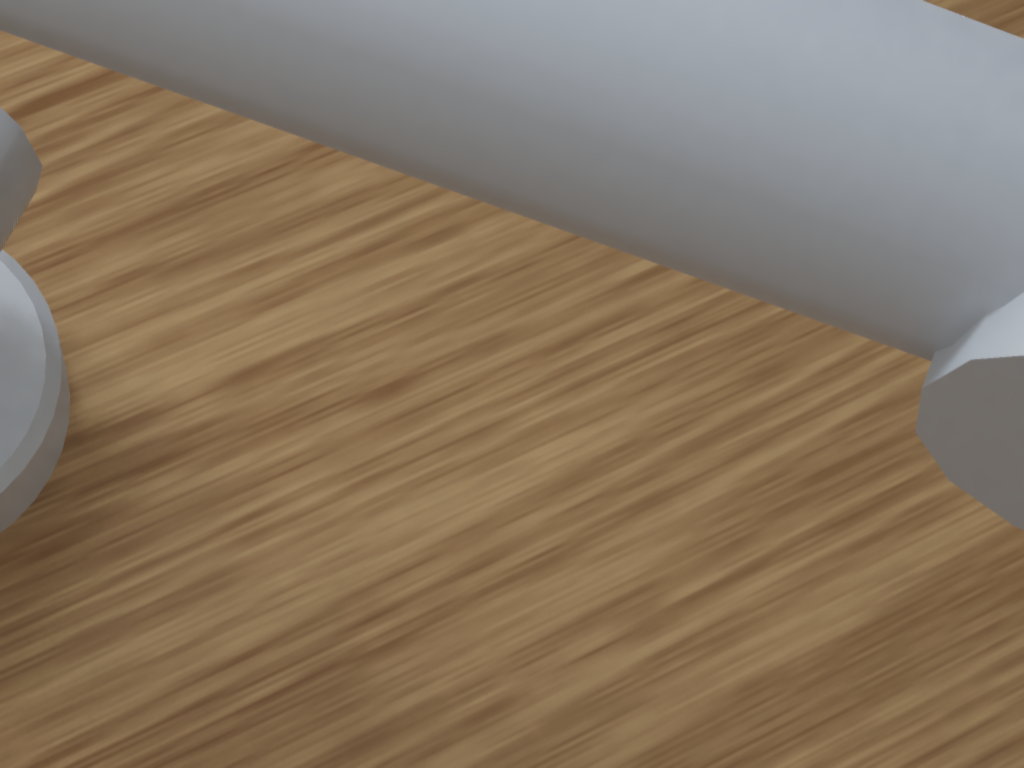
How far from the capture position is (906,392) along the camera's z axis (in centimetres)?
65.0

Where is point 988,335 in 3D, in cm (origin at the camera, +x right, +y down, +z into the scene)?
(7.9, -0.8, 34.5)

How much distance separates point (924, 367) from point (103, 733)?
274mm

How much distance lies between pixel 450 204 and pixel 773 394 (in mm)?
118

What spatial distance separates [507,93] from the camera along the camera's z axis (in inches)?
13.13

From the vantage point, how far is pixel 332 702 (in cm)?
59.4

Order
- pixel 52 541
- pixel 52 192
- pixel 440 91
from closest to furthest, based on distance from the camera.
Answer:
pixel 440 91 < pixel 52 541 < pixel 52 192

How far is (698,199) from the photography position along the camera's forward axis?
0.341 m

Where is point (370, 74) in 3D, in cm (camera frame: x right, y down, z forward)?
(-2.3, -4.9, 33.3)

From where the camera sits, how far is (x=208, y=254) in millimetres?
643

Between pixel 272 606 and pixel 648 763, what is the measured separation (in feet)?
0.385

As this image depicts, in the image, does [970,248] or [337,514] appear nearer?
[970,248]

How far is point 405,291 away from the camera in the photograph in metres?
0.645

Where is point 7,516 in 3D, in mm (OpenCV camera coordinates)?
(-143, 38, 592)

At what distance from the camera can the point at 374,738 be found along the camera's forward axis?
1.940ft

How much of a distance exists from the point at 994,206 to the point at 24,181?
26.6cm

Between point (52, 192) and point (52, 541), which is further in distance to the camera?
point (52, 192)

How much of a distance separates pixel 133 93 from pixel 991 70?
1.236ft

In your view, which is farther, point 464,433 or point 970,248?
point 464,433

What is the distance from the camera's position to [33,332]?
0.589 metres

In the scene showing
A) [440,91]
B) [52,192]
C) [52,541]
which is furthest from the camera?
[52,192]

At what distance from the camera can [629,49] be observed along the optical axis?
33.2 centimetres

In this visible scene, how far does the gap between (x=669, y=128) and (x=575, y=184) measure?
0.019 m
